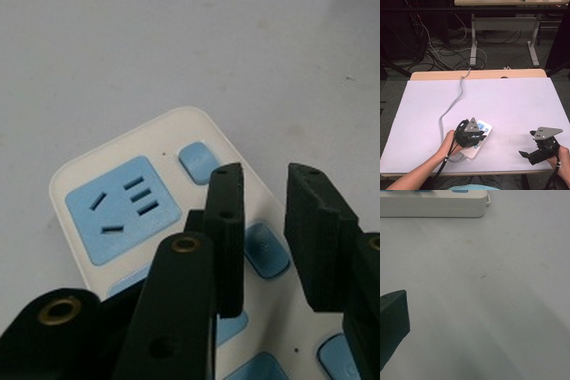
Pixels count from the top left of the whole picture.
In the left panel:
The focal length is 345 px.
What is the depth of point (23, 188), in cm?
16.6
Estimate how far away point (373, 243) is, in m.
0.074
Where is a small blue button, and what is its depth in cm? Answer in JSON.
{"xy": [197, 158], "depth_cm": 13.0}
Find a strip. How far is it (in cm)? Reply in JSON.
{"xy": [119, 206], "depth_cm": 12.5}
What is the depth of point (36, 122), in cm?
18.5
